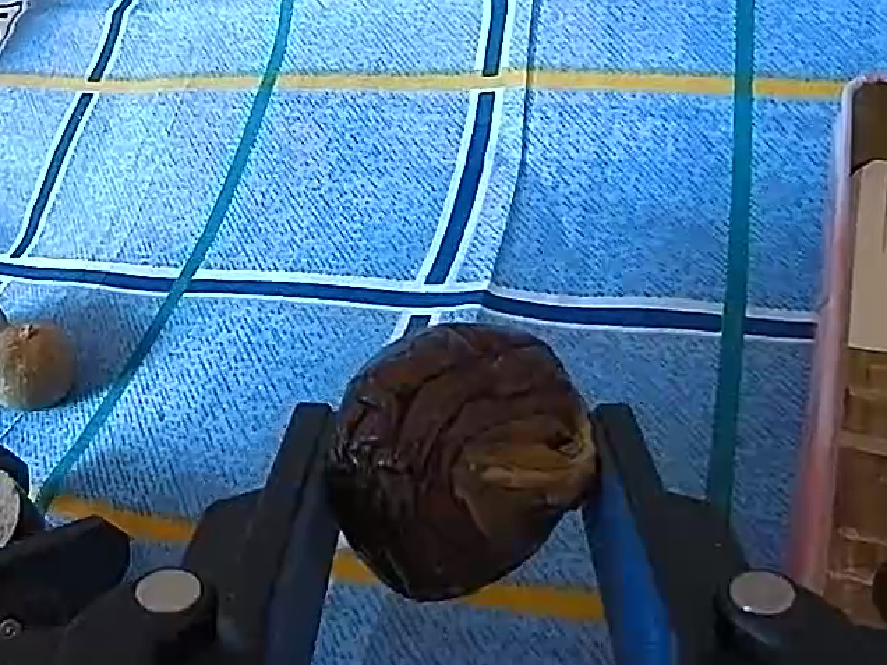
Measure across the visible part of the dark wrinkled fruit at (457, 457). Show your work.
True size ≈ 3.3 cm
Edge pixels: (381, 352), (531, 557)
Size in pixels = √((531 - 381)² + (557 - 352)²) = 254 px
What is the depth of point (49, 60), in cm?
32.1
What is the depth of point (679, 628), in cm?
7.1
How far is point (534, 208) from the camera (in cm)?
24.3
